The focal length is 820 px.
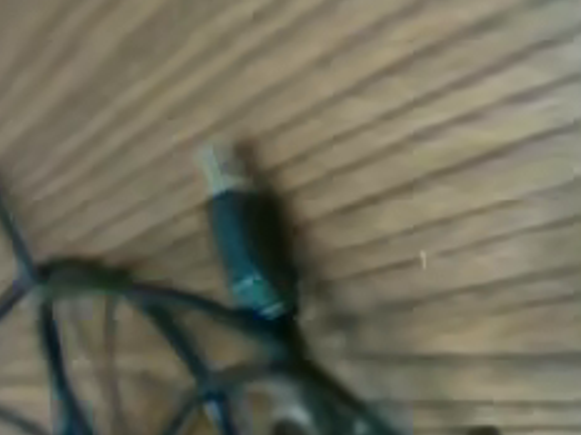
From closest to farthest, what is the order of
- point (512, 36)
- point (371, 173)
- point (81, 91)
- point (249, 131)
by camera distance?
point (512, 36) < point (371, 173) < point (249, 131) < point (81, 91)

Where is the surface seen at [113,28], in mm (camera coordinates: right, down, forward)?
(-42, -47, 205)

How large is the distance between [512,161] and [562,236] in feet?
0.051

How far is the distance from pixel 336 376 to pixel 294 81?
0.219 ft

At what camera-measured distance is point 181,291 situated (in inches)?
8.50

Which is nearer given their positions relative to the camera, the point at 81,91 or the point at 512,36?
the point at 512,36

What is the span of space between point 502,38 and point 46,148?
0.151 m

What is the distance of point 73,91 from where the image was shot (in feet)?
0.736

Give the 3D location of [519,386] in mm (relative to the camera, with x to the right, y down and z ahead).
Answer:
(44, 32, 151)

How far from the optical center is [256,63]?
0.174m

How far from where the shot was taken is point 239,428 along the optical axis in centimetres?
21.7

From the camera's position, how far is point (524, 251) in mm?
142

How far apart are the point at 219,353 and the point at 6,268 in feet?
0.332

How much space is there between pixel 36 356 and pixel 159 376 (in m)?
0.066

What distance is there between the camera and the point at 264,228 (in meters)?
0.181

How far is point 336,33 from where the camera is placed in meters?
0.157

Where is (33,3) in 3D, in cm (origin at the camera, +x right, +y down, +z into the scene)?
(-6.8, -5.8, 22.5)

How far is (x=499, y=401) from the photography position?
6.13 inches

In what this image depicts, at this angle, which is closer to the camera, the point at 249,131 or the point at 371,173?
the point at 371,173

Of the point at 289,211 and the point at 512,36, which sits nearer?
the point at 512,36

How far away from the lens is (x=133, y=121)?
210 mm

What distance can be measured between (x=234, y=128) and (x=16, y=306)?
13.2cm

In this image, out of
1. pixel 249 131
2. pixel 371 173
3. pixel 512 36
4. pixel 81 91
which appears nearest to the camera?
pixel 512 36
